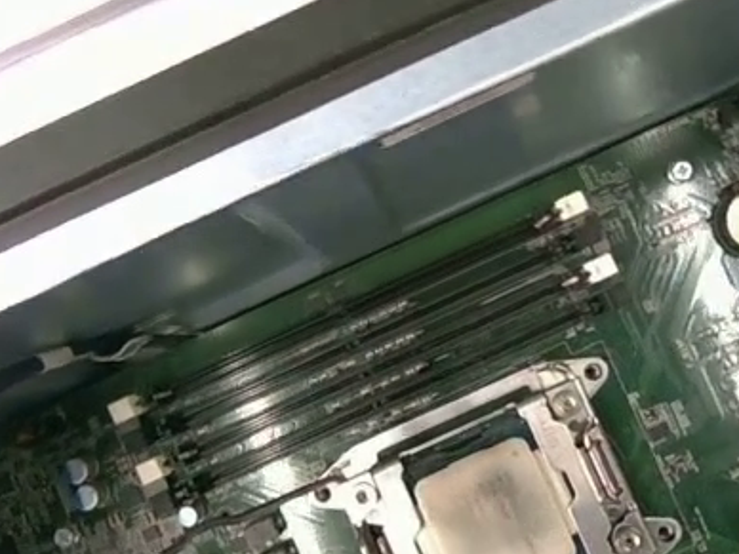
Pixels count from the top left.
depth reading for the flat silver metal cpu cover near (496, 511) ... 22 cm
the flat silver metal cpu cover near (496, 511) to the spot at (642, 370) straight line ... 6 cm
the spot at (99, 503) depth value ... 24 cm
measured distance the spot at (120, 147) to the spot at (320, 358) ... 15 cm
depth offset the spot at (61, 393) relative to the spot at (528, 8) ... 15 cm
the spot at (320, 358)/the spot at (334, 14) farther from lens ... The spot at (320, 358)
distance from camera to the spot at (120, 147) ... 10 cm
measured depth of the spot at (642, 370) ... 23 cm
